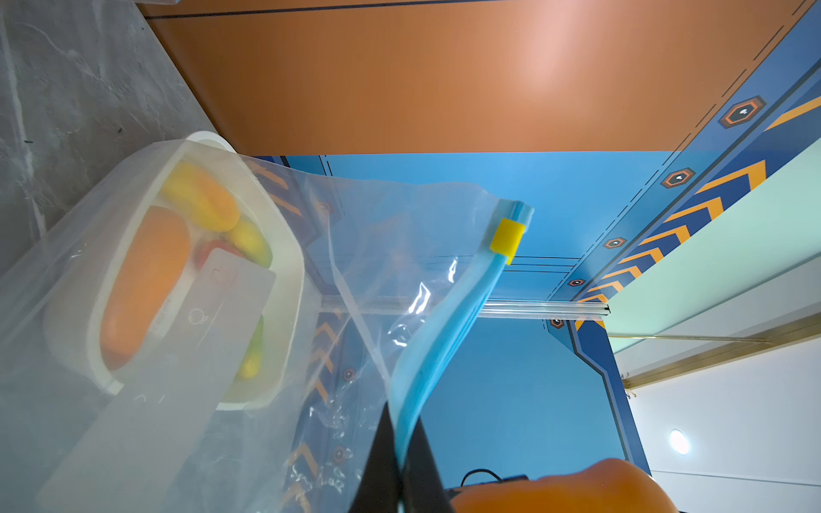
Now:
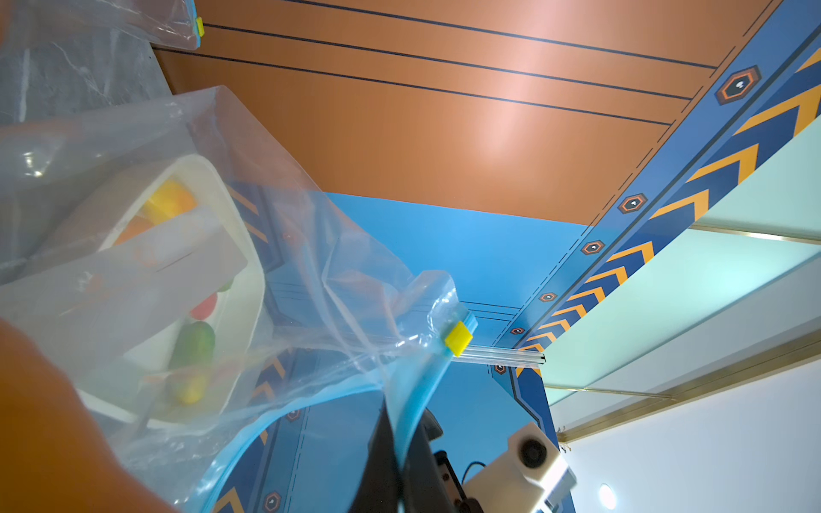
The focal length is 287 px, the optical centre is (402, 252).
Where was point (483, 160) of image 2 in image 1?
[532, 87]
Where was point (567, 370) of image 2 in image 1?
[634, 319]
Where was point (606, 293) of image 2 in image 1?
[691, 231]
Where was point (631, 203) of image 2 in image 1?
[740, 112]
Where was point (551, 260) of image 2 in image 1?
[620, 200]
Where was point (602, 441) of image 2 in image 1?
[672, 387]
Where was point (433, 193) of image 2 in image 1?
[472, 138]
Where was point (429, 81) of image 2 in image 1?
out of view
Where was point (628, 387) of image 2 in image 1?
[708, 333]
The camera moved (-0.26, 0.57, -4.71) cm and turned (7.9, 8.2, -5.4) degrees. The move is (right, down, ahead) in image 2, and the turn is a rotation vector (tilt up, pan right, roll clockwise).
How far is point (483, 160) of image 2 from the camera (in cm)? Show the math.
Same point in image 1: (532, 87)
Lens distortion: small, but non-square pixels can throw off triangulation
Depth by eye: about 49.6 cm
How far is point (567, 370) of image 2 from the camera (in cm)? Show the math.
Same point in image 1: (634, 319)
Lens distortion: small
With the camera's turn undone = (634, 319) rotated by (-7.9, -8.2, 5.4) degrees = (573, 373)
Disparity in x = 573 - 567 = 6 px, too small to triangulate
Depth by eye: about 136.1 cm
